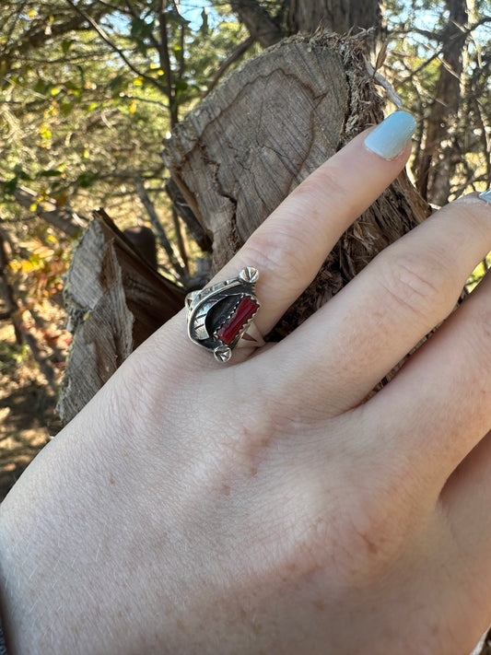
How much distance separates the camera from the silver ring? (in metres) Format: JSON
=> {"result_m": 0.163}
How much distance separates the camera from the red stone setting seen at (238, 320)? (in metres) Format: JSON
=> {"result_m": 0.163}
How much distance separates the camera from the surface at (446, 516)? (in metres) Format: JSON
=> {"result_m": 0.160}
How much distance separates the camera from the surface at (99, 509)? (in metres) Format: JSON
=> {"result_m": 0.162}
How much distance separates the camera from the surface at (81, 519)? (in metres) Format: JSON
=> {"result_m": 0.162}
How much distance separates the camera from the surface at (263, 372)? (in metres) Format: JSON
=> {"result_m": 0.164}
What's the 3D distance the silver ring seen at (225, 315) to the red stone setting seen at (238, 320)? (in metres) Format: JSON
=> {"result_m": 0.003}
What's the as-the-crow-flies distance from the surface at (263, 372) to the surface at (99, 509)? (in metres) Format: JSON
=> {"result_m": 0.046}
